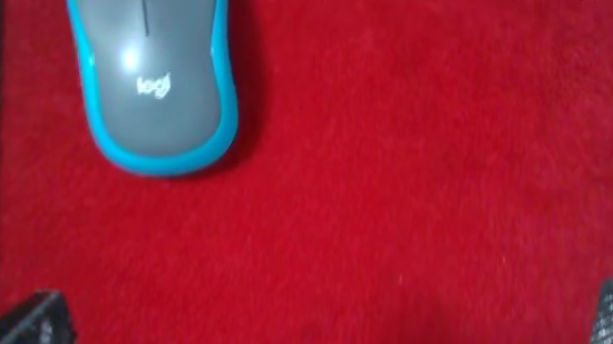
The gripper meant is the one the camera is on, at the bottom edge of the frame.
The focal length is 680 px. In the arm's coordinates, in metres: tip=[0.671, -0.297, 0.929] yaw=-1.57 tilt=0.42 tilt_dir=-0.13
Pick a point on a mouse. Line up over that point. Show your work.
Mouse: at (152, 47)
Where the gripper would land: (285, 242)
Gap right in the picture ≈ -0.049 m
Gap up in the picture ≈ 0.073 m
Picture right, in the arm's axes = (cos(yaw), sin(yaw)) = (cos(-1.57), sin(-1.57)) = (0.001, -1.000)
Picture up, in the arm's axes = (-sin(yaw), cos(yaw)) = (1.000, 0.001)
Move = gap right · picture right + gap up · picture up = -0.049 · (0.001, -1.000) + 0.073 · (1.000, 0.001) = (0.073, 0.049) m
Goal = tip + move = (0.671, -0.297) + (0.073, 0.049) = (0.744, -0.248) m
Length of the move = √(0.073² + 0.049²) = 0.088 m
Lined up before moving (within 0.02 m)? 0.088 ≥ 0.02, so no
